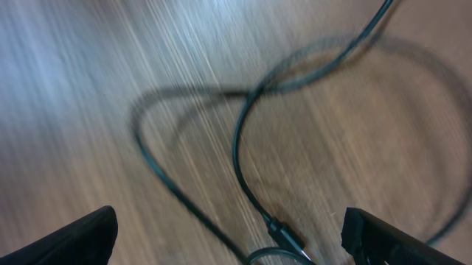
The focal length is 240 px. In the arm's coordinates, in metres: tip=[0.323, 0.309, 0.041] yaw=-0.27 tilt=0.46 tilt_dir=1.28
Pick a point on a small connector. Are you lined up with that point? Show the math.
Small connector: pixel (284, 235)
Going straight down, the gripper lands at: (232, 190)
Error right in the picture ≈ 0.032 m
Error up in the picture ≈ -0.027 m
Picture right, in the arm's axes = (cos(yaw), sin(yaw)) = (cos(-0.27), sin(-0.27)) = (0.964, -0.267)
Picture up, in the arm's axes = (-sin(yaw), cos(yaw)) = (0.267, 0.964)
Move = error right · picture right + error up · picture up = 0.032 · (0.964, -0.267) + (-0.027) · (0.267, 0.964) = (0.024, -0.035) m
Target = tip + move = (0.323, 0.309) + (0.024, -0.035) = (0.347, 0.274) m
Distance to move = √(0.024² + (-0.035)²) = 0.042 m
Lined up (within 0.02 m)? 0.042 ≥ 0.02, so no
